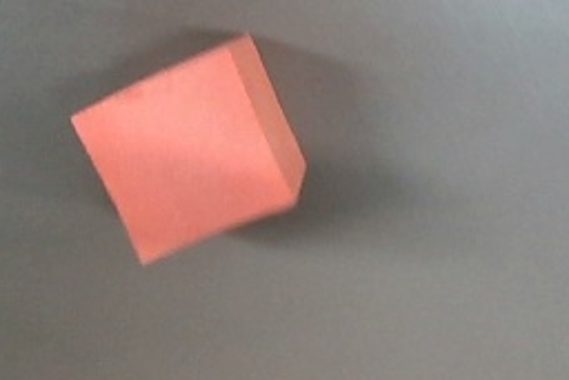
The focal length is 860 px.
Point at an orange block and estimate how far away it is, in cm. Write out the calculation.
Pixel: (194, 147)
Edges: (159, 74), (228, 228)
Apparent span = sqrt((228 - 159)**2 + (228 - 74)**2) = 169 px
Real span ~ 6.0 cm
Depth = focal length * real span / apparent span = 860 * 6.0 / 169 = 30.5 cm
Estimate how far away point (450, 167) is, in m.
0.36
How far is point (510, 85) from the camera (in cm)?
34.5
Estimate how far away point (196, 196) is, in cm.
31.0
